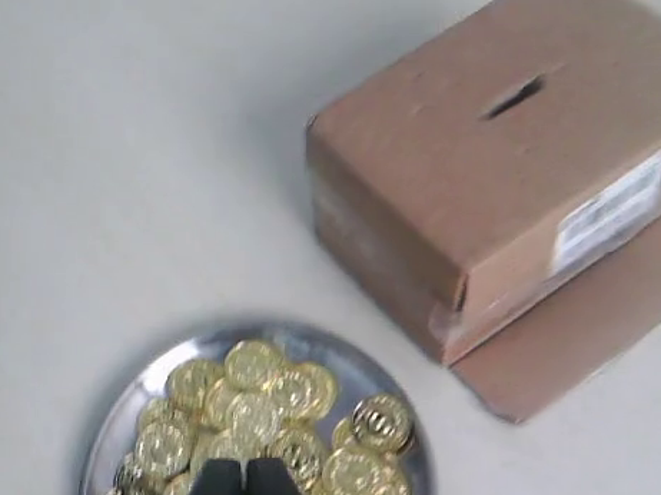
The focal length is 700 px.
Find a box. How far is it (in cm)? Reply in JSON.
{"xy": [502, 158], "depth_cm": 36.0}
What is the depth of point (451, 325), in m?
0.37
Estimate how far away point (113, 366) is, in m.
0.46
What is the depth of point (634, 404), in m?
0.40
